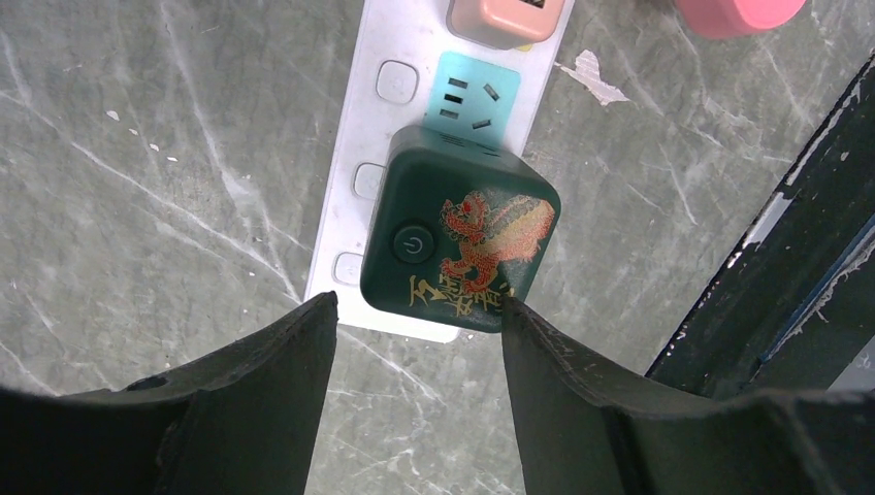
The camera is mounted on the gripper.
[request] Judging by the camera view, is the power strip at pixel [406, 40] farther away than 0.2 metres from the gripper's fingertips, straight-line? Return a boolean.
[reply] false
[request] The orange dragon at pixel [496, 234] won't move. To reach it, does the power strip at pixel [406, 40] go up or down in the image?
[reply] down
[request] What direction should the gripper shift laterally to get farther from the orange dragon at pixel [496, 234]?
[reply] left
